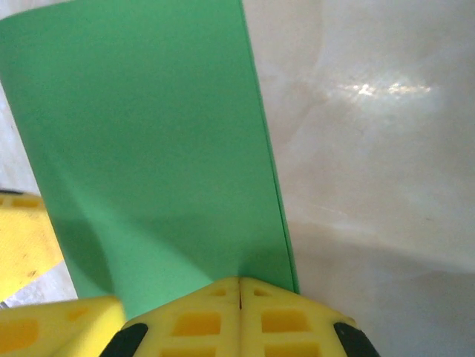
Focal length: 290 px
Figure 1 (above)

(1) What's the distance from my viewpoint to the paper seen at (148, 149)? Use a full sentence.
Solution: The camera is separated from the paper seen at (148, 149) by 89 mm.
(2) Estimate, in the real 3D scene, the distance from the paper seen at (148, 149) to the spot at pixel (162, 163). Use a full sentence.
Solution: A straight line from the paper seen at (148, 149) to the spot at pixel (162, 163) would be 6 mm long.
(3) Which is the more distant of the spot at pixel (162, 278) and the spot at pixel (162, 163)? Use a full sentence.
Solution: As for the spot at pixel (162, 278) and the spot at pixel (162, 163), the farther away is the spot at pixel (162, 278).
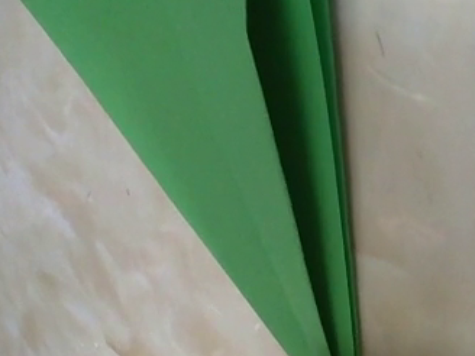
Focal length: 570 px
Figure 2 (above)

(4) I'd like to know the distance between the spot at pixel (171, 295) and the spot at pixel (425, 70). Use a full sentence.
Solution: Taking depth into account, the spot at pixel (171, 295) and the spot at pixel (425, 70) are 74 mm apart.
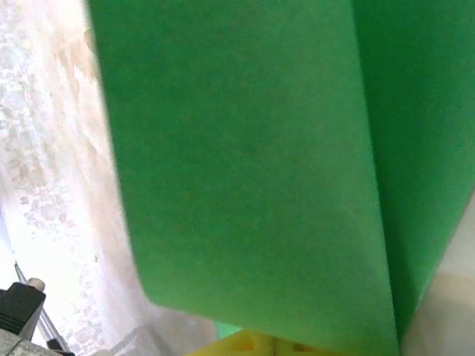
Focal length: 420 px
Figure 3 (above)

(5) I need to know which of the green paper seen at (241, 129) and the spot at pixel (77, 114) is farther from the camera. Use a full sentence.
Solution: Seen from the camera, of the green paper seen at (241, 129) and the spot at pixel (77, 114) the further one is the spot at pixel (77, 114).
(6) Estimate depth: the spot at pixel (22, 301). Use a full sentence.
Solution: The distance between the lens and the spot at pixel (22, 301) is 102 mm.
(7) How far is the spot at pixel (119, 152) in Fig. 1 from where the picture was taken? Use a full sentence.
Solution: The distance between the lens and the spot at pixel (119, 152) in Fig. 1 is 95 mm.
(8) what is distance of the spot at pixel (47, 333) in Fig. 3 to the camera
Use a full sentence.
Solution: The spot at pixel (47, 333) in Fig. 3 sits 545 mm from the camera.
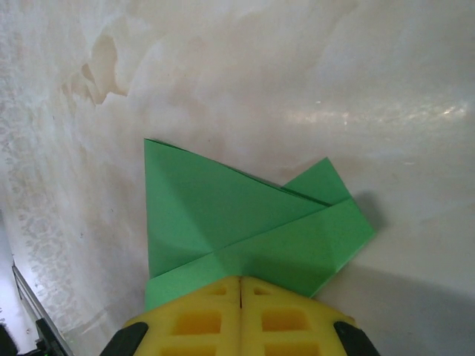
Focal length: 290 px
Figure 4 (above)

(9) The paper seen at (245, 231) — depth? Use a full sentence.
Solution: Seen from the camera, the paper seen at (245, 231) lies at a depth of 87 mm.
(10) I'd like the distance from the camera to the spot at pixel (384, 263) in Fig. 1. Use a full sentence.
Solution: In camera coordinates, the spot at pixel (384, 263) in Fig. 1 has a depth of 63 mm.
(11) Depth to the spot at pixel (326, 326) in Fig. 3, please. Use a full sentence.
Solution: From the lens, the spot at pixel (326, 326) in Fig. 3 is about 64 mm away.
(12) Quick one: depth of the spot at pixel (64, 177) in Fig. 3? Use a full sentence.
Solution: The estimated depth of the spot at pixel (64, 177) in Fig. 3 from the camera is 228 mm.
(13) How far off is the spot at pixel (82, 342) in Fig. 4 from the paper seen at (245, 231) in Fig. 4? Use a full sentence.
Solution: Measured in 3D, the distance from the paper seen at (245, 231) in Fig. 4 to the spot at pixel (82, 342) in Fig. 4 is 294 mm.
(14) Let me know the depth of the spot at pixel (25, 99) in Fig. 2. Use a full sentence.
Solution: Measured from the camera, the spot at pixel (25, 99) in Fig. 2 is 146 mm away.
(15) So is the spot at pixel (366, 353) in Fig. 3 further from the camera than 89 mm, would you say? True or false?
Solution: False.
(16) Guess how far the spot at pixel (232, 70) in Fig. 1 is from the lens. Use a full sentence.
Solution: Looking through the camera, the spot at pixel (232, 70) in Fig. 1 is about 70 mm away.
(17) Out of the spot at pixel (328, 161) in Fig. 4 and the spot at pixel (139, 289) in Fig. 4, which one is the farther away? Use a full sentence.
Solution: From the camera's viewpoint, the farther of the spot at pixel (328, 161) in Fig. 4 and the spot at pixel (139, 289) in Fig. 4 is the spot at pixel (139, 289) in Fig. 4.
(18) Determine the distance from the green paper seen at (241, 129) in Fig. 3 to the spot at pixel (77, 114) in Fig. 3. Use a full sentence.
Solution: The distance from the green paper seen at (241, 129) in Fig. 3 to the spot at pixel (77, 114) in Fig. 3 is 139 mm.
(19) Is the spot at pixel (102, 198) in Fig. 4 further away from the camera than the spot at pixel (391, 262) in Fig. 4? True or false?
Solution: True.
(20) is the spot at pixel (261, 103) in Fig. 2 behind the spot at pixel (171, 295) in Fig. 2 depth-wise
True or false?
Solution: False.
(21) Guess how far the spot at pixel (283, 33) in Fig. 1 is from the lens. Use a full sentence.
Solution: From the lens, the spot at pixel (283, 33) in Fig. 1 is about 61 mm away.
